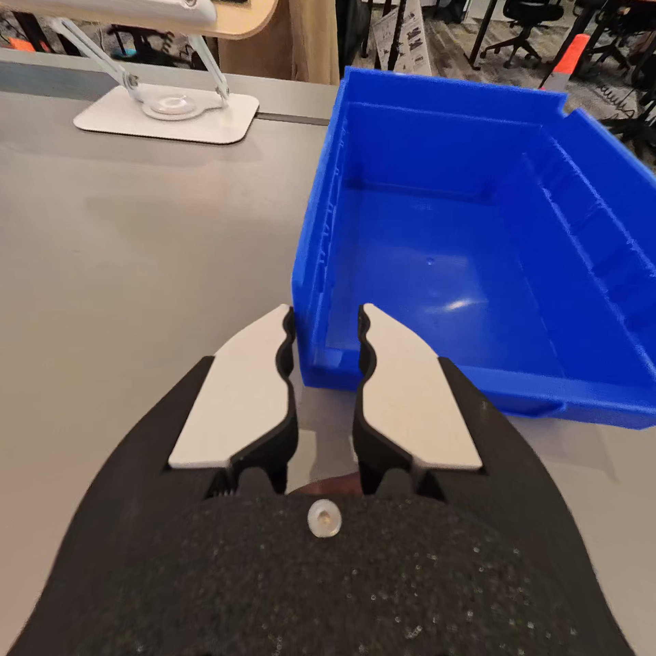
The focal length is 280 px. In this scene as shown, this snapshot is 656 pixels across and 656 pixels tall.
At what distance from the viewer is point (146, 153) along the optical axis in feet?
1.13

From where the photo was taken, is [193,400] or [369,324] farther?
[369,324]

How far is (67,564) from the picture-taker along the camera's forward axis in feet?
0.15

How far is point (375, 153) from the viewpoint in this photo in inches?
12.29

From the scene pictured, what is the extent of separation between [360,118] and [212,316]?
254 millimetres

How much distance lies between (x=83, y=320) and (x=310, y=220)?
19.7 cm

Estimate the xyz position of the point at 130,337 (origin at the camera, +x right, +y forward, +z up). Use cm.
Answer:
(-14.7, 20.5, -0.7)

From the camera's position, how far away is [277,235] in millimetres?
279

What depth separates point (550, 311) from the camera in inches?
9.27

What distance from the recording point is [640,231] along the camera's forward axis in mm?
179

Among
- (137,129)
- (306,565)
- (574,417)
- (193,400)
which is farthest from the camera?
(137,129)

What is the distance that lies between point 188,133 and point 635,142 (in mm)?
3209

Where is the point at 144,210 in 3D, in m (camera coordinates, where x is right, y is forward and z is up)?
(-0.190, 0.285, 0.122)

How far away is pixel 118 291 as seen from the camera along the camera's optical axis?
227 millimetres

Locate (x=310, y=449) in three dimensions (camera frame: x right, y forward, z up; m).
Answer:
(-0.011, 0.171, -0.075)

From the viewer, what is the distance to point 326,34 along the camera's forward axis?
3.751ft

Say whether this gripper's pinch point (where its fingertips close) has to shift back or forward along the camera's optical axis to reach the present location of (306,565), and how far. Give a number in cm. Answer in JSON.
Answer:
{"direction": "back", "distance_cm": 10.0}

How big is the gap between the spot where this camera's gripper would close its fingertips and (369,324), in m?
0.04

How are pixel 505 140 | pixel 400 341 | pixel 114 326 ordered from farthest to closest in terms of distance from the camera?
pixel 505 140 > pixel 114 326 > pixel 400 341

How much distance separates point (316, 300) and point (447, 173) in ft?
0.92

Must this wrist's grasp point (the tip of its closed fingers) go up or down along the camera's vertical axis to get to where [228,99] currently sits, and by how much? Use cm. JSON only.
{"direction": "up", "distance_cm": 35.4}

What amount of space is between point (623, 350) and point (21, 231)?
0.49 metres

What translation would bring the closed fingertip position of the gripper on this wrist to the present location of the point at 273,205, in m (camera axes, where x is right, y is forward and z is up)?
(-0.060, 0.162, 0.127)

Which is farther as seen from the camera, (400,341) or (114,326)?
(114,326)

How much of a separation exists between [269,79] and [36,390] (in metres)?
0.61

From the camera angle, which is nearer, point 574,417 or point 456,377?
point 456,377

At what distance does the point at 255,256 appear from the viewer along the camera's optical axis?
0.854ft
